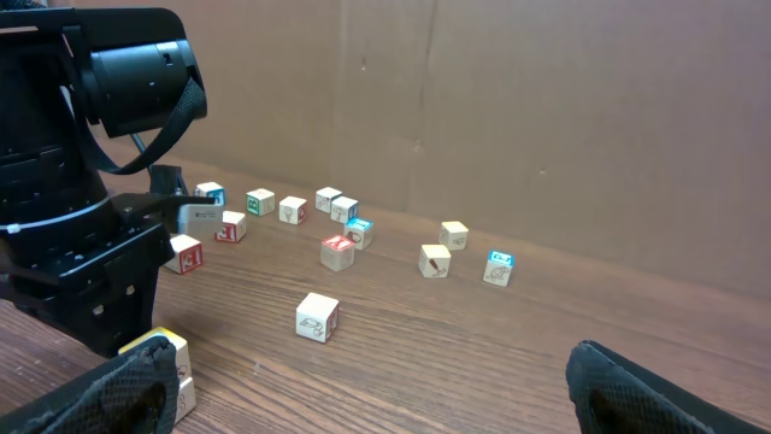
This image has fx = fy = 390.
The pale wooden cube at (319, 308) is positioned to the gripper's left.
Looking down the gripper's axis, the fingertips are behind the pale wooden cube at (319, 308) by 21.8 cm.
